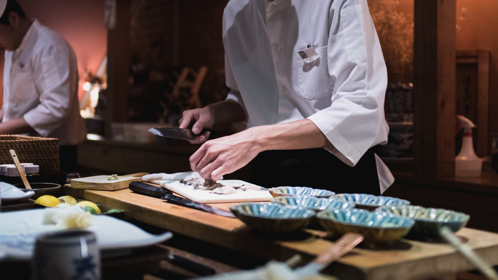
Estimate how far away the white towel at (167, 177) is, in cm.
159.0
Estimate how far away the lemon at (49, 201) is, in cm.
124.7
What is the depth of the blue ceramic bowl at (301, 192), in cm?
123.8
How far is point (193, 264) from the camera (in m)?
0.856
